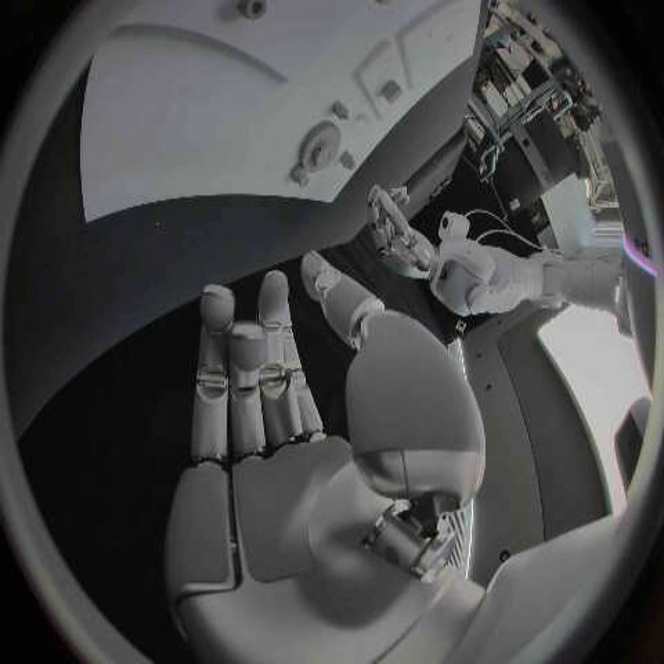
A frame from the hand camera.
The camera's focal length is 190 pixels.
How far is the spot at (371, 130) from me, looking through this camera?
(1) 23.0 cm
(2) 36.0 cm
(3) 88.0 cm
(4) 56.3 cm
1
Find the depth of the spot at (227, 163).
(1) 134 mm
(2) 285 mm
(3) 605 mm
1
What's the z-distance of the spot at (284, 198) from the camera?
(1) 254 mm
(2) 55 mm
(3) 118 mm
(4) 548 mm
1
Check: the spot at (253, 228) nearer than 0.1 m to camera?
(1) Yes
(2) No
2
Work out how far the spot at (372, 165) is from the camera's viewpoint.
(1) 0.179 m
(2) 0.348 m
2
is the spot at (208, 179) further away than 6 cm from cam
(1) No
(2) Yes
2
